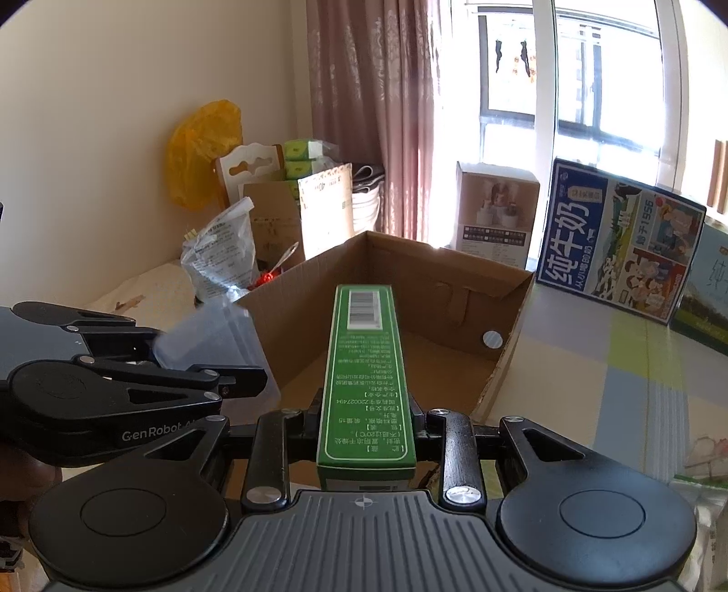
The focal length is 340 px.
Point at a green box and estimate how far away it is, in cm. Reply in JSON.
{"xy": [365, 436], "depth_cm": 9.2}
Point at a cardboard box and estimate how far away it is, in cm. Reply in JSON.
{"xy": [496, 198], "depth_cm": 49.1}
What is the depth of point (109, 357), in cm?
14.9
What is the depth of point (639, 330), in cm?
42.3
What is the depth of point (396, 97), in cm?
130.4
